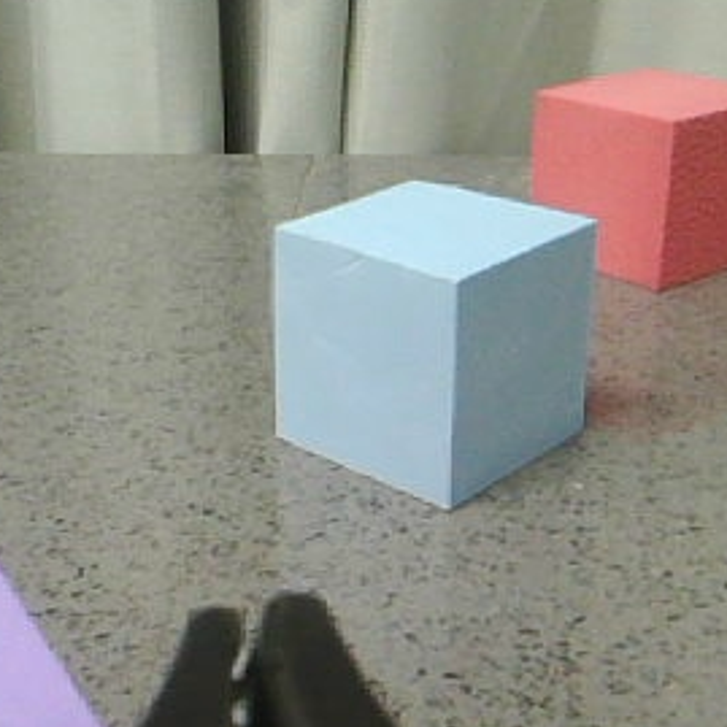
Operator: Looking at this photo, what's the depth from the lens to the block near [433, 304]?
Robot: Approximately 31.2 cm
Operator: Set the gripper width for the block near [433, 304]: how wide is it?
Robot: Approximately 8.1 cm
